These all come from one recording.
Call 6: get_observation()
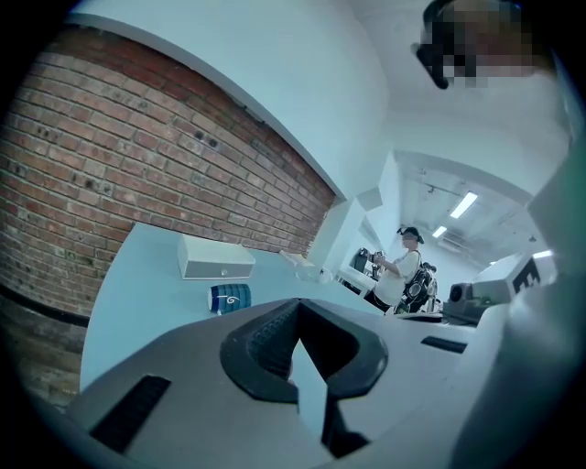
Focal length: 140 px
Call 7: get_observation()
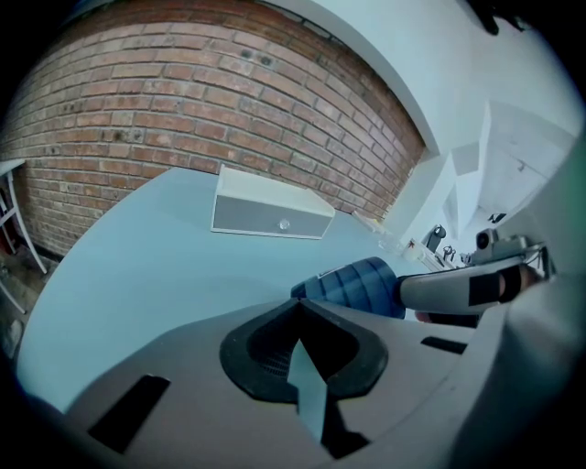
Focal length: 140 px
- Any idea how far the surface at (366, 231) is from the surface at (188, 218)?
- 25.5 inches
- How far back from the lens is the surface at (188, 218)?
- 8.1 inches
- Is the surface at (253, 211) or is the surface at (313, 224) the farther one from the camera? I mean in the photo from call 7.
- the surface at (313, 224)
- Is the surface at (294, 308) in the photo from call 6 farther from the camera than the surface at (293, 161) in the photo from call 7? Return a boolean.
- false
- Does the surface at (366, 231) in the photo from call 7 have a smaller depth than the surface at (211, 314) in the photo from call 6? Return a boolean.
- false
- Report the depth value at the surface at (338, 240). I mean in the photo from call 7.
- 14.8 inches
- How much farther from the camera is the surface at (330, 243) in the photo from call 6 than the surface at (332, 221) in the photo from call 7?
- 27.4 inches
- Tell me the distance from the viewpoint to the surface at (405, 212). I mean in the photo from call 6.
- 158.5 inches
